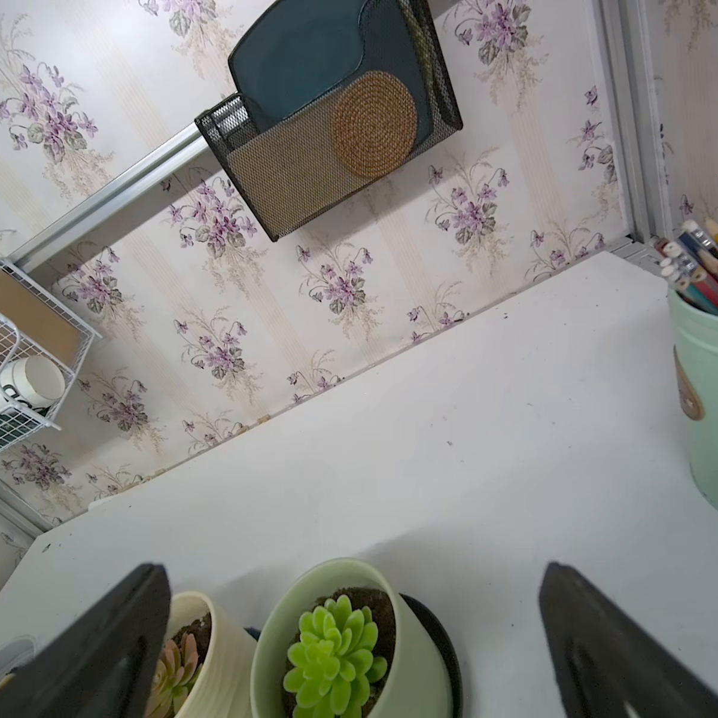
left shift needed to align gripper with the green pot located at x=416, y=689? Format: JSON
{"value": false}
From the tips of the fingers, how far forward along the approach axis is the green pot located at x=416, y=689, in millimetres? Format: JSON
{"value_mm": 59}
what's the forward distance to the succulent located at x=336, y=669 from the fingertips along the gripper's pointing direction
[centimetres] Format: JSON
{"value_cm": 6.5}
